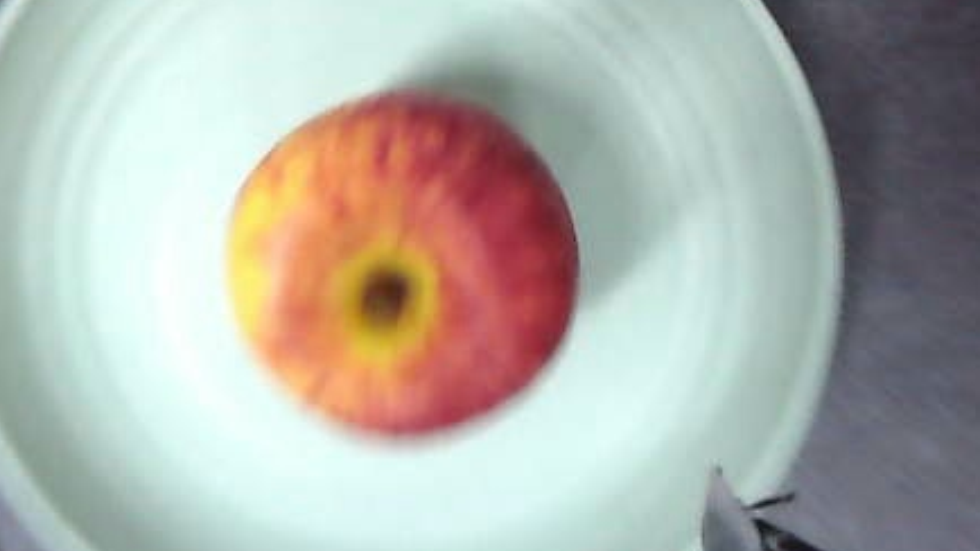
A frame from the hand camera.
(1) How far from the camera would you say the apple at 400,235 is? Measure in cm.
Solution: About 18 centimetres.
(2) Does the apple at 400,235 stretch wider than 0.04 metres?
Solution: Yes
